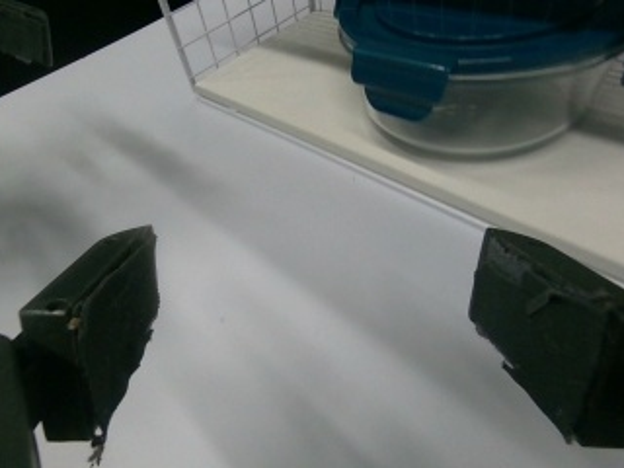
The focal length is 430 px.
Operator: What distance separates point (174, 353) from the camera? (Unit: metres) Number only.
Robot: 0.197
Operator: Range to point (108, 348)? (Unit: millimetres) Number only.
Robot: 69
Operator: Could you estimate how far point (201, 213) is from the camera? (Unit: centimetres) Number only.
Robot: 26.2
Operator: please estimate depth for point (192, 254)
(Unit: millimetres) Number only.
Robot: 239
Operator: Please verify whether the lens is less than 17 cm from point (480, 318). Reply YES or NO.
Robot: YES
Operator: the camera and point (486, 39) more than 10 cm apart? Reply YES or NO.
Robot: YES
